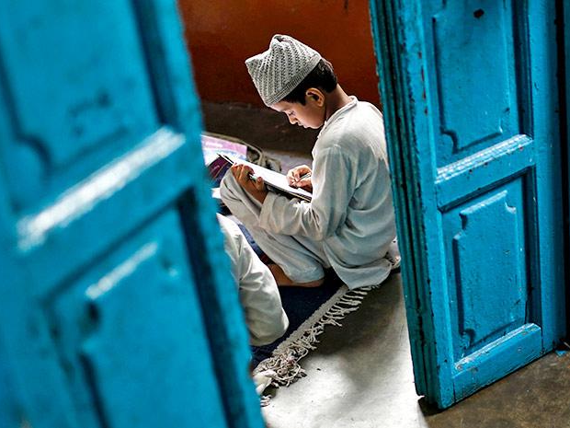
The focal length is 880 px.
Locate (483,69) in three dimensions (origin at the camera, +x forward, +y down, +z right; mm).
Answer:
(2642, -436, 598)

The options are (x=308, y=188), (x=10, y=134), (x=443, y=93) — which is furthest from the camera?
(x=308, y=188)

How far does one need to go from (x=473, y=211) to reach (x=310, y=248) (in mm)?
1264

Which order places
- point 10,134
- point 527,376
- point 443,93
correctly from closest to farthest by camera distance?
1. point 10,134
2. point 443,93
3. point 527,376

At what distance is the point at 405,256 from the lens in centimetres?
285

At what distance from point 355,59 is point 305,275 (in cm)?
190

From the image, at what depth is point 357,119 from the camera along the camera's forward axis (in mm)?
3634

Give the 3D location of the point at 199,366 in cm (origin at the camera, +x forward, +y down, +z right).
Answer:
(179, 31, -18)

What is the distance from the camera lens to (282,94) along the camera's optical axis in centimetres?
375

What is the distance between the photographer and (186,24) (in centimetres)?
626

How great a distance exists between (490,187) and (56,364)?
177 centimetres

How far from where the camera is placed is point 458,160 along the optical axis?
8.94 feet

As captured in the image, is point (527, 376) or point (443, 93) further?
point (527, 376)

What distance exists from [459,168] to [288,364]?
117 centimetres

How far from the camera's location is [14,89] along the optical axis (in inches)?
52.4

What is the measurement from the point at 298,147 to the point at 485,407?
8.59 feet

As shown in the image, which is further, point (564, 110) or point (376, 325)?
point (376, 325)

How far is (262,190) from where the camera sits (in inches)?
156

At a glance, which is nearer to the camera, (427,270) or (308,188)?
(427,270)

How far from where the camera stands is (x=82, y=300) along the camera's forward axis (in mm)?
1483

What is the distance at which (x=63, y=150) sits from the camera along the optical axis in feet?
4.66

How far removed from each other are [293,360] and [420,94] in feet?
4.52

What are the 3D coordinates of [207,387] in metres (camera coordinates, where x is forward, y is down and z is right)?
(1.83, 0.36, -0.16)
